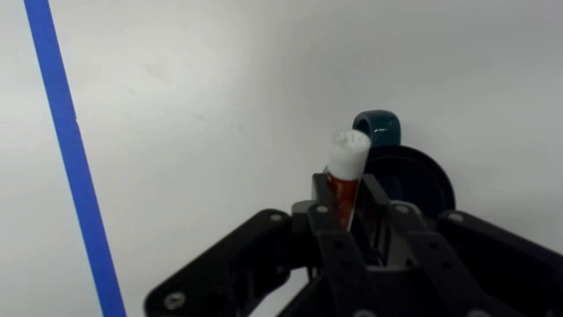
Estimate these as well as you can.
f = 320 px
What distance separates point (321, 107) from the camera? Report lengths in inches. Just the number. 13.3
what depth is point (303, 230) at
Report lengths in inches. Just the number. 4.8
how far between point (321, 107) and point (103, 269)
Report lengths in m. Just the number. 0.283
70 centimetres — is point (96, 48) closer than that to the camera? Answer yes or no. Yes
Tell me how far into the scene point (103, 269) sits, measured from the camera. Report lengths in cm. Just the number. 33.8
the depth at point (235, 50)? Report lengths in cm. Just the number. 33.1
